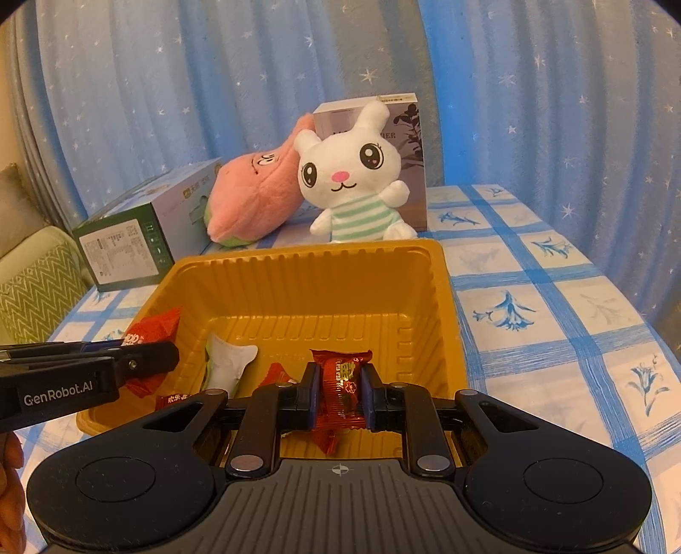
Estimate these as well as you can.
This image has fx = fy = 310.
depth of the darker red candy at [340, 383]
Give it in inches. Tell me briefly.
Looks like 5.3 inches.

depth of the white plush rabbit at [349, 179]
Give it in inches. Tell me briefly.
Looks like 13.0 inches.

depth of point [444, 528]
Give it in inches. Tell me briefly.
Looks like 1.5 inches.

depth of point [415, 523]
Give it in inches. Tell me briefly.
Looks like 1.6 inches.

